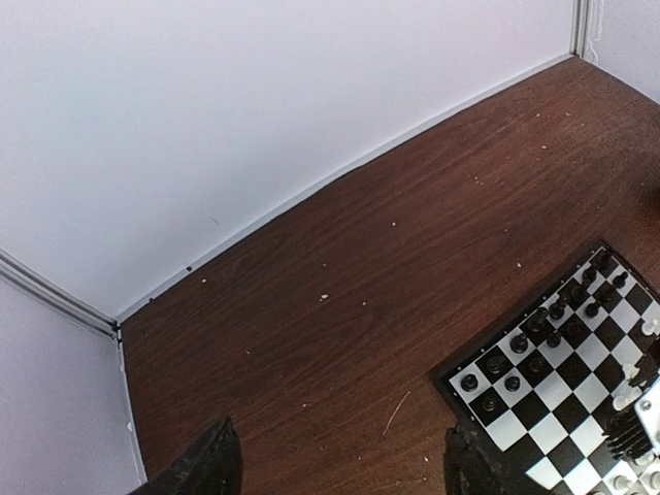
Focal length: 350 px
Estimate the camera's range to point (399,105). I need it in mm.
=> 539
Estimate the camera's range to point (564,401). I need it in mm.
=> 281
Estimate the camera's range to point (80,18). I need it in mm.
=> 247
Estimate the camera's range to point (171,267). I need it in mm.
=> 562
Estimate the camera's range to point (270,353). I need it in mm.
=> 432
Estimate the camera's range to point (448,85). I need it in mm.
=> 546
